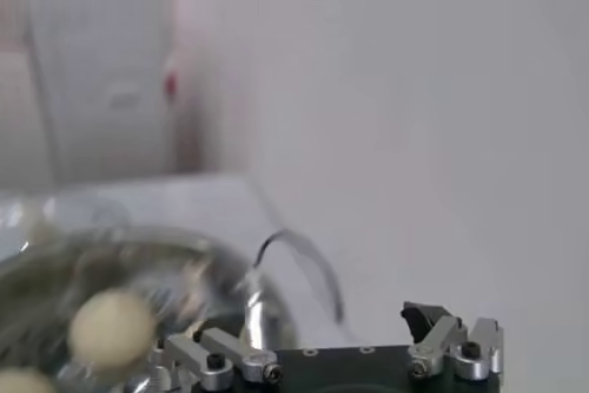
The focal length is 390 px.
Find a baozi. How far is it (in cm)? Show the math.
Pixel: (113, 328)
Edges: (96, 296), (126, 365)
Apparent size = sqrt((126 - 96)^2 + (365 - 296)^2) = 75 px
Actual size ≈ 7.7 cm
Distance from the camera = focal length * actual size / apparent size = 390 * 7.7 / 75 = 40.0 cm
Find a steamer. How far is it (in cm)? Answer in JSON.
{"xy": [42, 254], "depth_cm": 38.4}
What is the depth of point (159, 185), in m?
0.840
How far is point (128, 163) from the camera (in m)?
1.110
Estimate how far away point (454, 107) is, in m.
0.368
